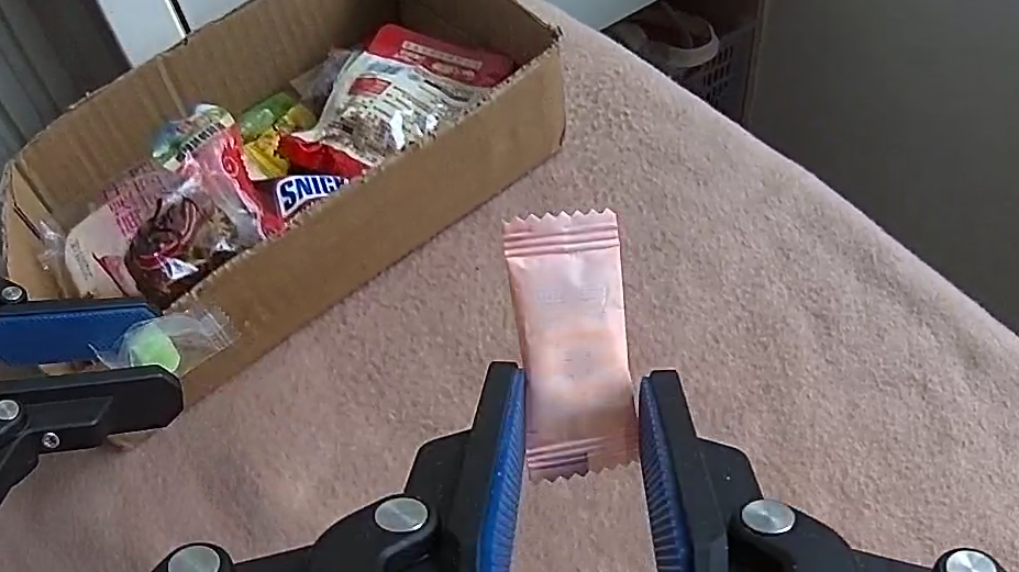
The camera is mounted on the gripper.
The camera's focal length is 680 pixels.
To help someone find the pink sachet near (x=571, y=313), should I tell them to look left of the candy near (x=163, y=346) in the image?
No.
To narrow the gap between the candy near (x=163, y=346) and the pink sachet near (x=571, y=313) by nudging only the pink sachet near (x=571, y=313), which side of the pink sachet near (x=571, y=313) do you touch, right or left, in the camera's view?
Right.
